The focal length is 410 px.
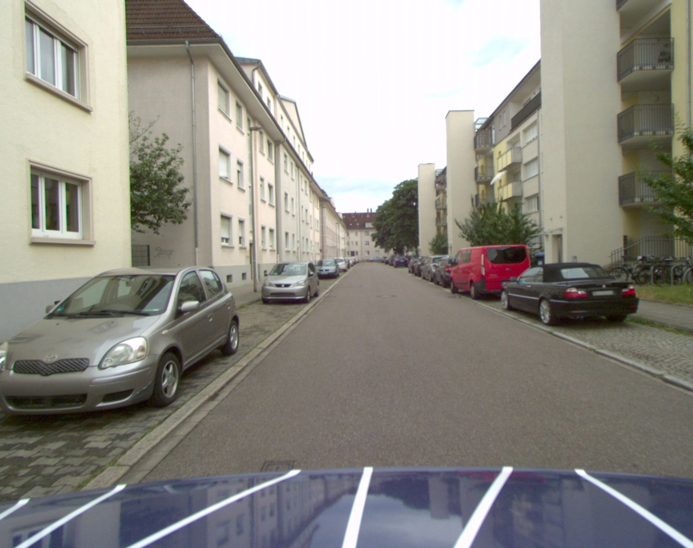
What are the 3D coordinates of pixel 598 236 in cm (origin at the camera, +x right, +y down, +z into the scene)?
(1130, -169, 1779)

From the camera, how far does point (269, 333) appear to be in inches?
371

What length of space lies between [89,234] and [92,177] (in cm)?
132

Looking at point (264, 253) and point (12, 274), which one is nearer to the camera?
point (12, 274)

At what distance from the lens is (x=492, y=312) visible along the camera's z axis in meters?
12.0

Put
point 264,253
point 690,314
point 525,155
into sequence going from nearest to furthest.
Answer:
point 690,314
point 264,253
point 525,155

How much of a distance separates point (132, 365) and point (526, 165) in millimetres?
34419

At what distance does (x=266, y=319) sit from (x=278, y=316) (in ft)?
2.30

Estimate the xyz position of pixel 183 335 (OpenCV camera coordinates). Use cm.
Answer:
(-194, 74, 511)

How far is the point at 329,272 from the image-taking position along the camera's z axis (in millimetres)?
29389

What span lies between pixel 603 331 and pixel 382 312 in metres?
5.87

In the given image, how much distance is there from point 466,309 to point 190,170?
1261 centimetres

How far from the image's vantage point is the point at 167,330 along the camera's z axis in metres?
4.89

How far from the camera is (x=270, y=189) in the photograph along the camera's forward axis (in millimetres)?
29634

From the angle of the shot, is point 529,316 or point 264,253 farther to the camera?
point 264,253

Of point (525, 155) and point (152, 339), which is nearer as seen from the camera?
point (152, 339)

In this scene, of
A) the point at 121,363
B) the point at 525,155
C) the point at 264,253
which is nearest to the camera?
the point at 121,363

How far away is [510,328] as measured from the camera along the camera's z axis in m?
9.31

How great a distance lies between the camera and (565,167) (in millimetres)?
17779

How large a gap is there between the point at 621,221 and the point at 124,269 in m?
19.3

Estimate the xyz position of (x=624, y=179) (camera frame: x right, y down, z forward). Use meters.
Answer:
(12.25, -4.15, 17.33)

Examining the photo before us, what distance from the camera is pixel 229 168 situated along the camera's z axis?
20.3 meters

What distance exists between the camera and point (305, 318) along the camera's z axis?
38.3 ft
